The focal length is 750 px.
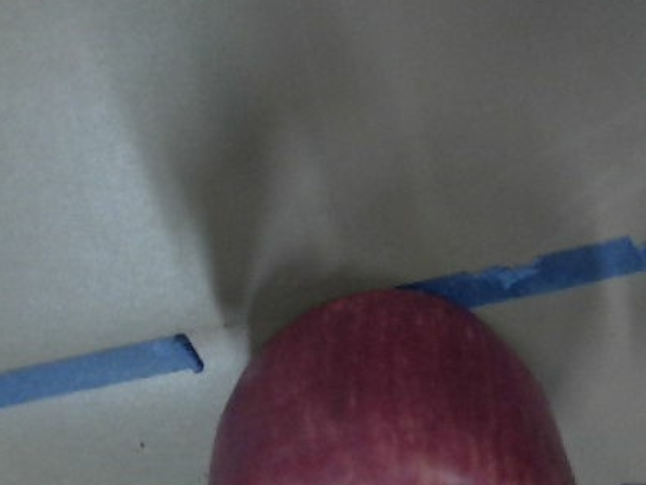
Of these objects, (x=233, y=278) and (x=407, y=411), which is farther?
(x=233, y=278)

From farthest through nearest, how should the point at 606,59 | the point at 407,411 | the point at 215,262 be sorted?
the point at 215,262
the point at 606,59
the point at 407,411

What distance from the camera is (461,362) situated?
0.449 ft

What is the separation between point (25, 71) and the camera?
0.146 m

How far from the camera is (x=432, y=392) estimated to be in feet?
0.420

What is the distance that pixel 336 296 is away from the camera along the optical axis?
16.9 cm

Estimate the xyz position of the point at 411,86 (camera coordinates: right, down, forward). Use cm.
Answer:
(1.7, -3.1, 14.7)

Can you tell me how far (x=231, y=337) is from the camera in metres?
0.174

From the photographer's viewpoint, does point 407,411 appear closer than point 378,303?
Yes

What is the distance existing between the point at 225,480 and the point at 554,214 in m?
0.087

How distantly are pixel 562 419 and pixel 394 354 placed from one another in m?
0.071

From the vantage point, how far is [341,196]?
6.23 inches

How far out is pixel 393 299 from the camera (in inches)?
6.18

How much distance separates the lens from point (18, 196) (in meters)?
0.158

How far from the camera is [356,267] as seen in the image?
0.544ft

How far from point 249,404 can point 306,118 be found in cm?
5.7

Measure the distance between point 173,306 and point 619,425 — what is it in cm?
11.3

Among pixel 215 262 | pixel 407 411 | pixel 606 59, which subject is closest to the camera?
pixel 407 411

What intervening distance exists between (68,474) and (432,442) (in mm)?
114

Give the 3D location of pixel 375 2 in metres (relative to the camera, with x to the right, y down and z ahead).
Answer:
(0.010, -0.045, 0.140)

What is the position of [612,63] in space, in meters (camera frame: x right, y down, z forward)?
(0.056, -0.035, 0.145)

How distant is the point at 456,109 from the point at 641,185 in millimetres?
44

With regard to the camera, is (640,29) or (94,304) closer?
(640,29)
